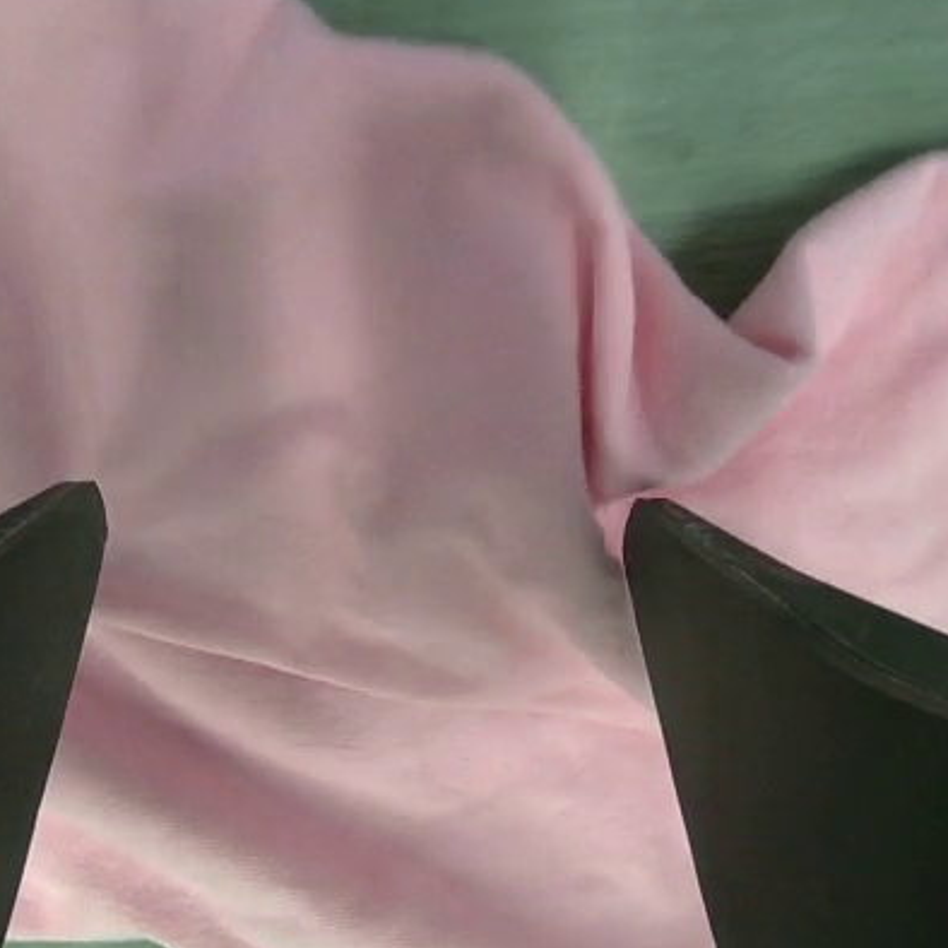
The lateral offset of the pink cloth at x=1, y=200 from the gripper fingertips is 5.4 cm to the left.
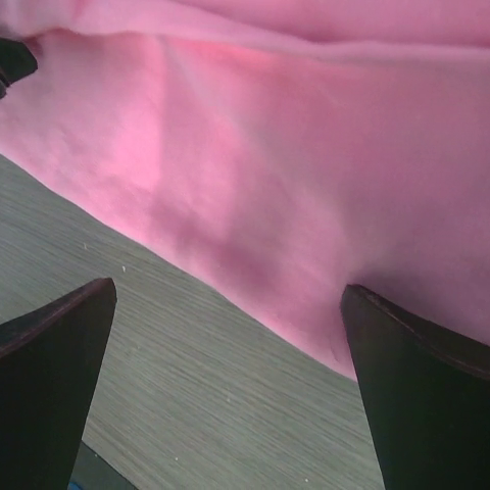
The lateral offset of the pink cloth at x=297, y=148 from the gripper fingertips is 2.6 cm to the right.
